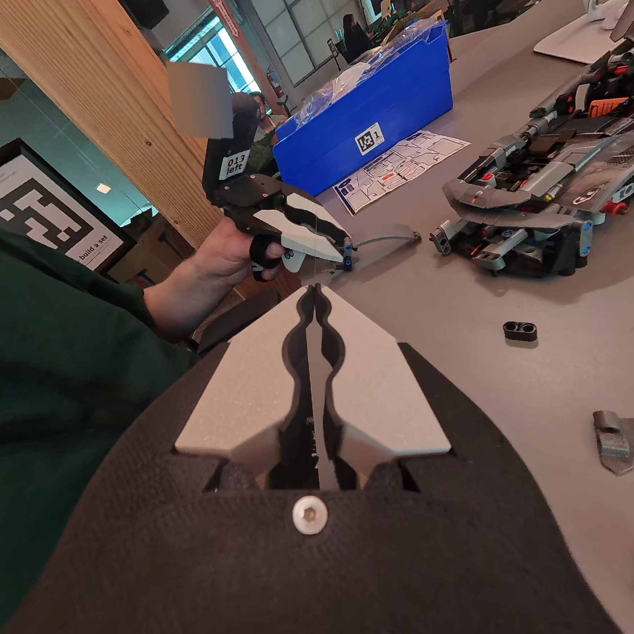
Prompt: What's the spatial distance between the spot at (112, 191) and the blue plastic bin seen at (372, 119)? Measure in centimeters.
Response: About 357.0 centimeters.

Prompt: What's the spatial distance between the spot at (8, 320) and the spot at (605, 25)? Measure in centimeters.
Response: About 69.5 centimeters.

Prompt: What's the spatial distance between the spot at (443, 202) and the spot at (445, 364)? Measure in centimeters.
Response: About 19.3 centimeters.

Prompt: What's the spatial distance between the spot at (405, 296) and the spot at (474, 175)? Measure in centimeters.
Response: About 10.0 centimeters.

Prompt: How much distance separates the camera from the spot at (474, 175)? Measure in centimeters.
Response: About 21.3 centimeters.

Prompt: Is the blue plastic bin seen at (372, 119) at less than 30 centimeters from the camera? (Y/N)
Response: N.

